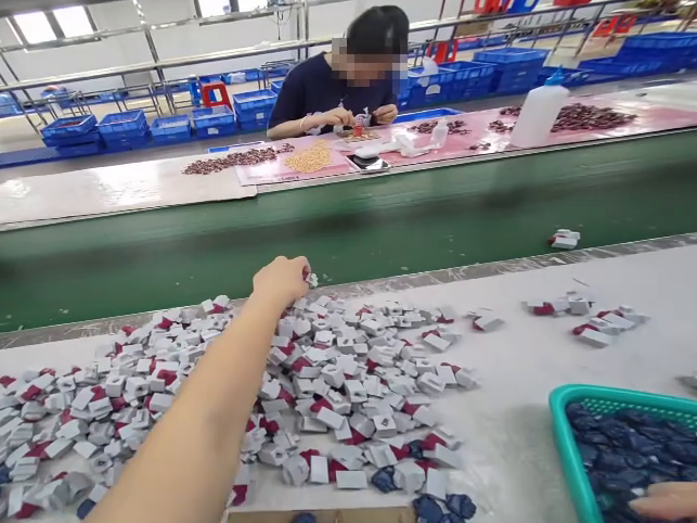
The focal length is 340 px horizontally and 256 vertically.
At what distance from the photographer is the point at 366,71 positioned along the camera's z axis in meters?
1.128

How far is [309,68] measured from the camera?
1.107m

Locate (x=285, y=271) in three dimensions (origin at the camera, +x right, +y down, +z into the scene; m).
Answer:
(-0.075, 0.016, 0.410)

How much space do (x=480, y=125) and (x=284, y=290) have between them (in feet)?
3.456

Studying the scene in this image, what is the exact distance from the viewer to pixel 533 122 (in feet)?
3.156

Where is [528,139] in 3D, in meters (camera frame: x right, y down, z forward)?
(0.403, -0.386, 0.982)

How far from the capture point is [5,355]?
0.352 metres

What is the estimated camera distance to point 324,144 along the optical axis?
1.058m

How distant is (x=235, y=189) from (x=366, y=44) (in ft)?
1.987

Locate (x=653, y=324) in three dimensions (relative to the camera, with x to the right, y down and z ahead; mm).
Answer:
(325, 95, 502)

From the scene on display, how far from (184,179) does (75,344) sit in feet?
2.123

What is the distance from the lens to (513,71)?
420.0cm

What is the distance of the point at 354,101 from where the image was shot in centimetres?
120.4

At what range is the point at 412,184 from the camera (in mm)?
842

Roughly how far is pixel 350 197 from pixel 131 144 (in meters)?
3.575

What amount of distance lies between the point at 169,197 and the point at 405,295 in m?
0.602

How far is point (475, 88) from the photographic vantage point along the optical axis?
418.4cm
